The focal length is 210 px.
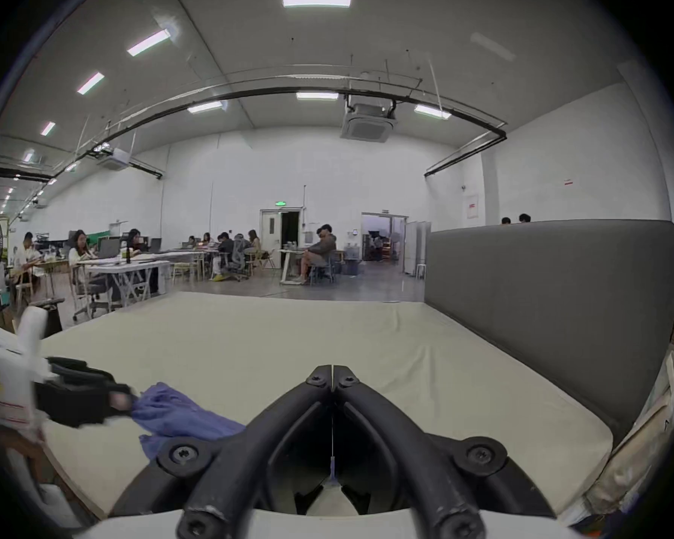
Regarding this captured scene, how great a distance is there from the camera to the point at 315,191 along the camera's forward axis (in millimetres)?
7045

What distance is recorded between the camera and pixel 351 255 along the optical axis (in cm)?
690.2

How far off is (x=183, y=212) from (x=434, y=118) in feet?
31.195

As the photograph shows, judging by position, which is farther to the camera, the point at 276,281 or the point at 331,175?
the point at 331,175

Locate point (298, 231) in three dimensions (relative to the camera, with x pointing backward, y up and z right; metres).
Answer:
(-7.142, 1.300, -1.299)

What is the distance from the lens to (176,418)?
0.302 meters

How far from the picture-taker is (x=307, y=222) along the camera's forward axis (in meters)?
7.140

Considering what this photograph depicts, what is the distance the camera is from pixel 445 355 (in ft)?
2.255

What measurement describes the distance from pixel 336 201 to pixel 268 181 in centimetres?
248.3

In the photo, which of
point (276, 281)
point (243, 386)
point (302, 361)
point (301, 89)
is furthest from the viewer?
point (276, 281)

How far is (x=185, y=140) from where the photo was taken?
20.347 ft

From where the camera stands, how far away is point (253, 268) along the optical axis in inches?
229.63

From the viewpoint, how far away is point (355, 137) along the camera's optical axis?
161.02 inches

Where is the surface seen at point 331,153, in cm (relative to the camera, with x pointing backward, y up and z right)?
(-693.4, 412.6, -17.5)

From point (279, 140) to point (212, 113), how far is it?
2643 millimetres

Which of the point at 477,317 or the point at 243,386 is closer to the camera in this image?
the point at 243,386

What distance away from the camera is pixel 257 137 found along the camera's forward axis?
6578mm

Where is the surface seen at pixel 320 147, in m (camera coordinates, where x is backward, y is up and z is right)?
(-6.866, 4.373, -0.563)

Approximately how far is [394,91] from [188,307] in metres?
6.357

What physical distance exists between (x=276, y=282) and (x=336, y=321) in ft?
12.962

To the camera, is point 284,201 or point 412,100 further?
point 284,201

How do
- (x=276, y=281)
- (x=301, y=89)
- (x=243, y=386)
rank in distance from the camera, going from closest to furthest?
(x=243, y=386) < (x=301, y=89) < (x=276, y=281)

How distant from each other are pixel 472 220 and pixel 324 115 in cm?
652.4
